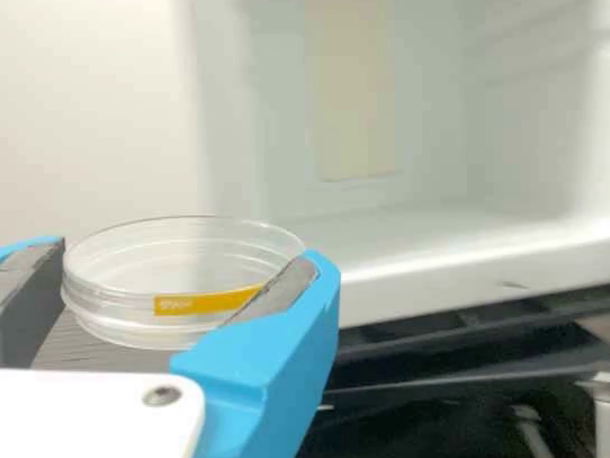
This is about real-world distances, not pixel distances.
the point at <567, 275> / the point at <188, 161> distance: 0.473m.
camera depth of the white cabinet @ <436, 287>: 0.351m.
